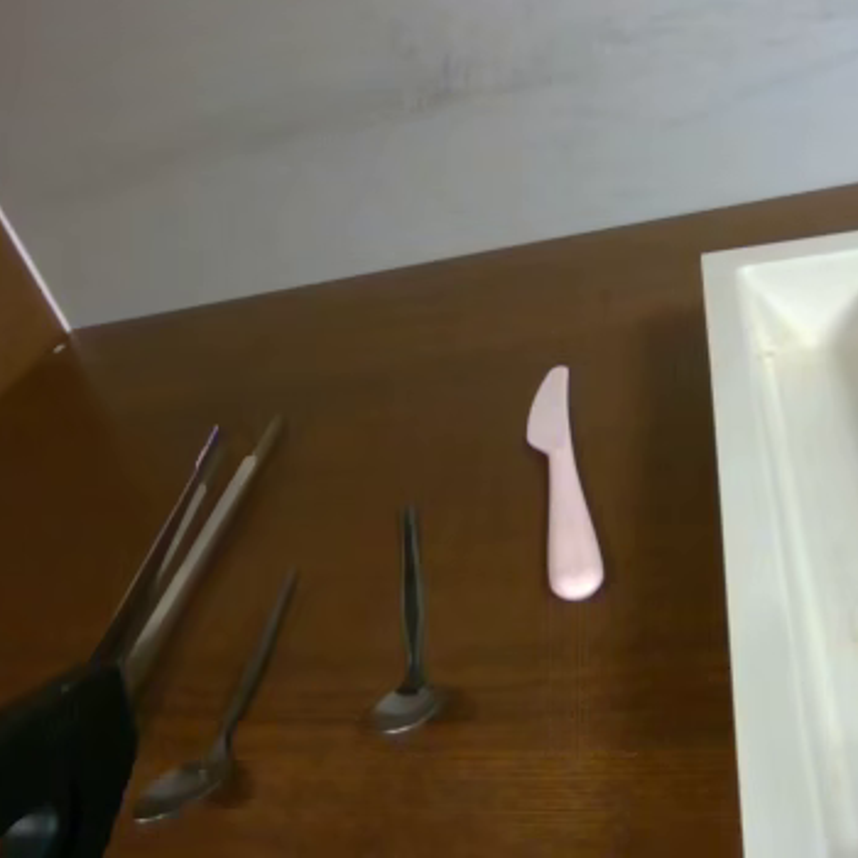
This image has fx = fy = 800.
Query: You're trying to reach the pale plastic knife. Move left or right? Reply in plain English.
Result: With respect to the fingers, the pale plastic knife is located on the right.
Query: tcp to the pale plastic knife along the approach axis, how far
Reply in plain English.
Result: The approach-axis offset between the TCP and the pale plastic knife is 192 millimeters.
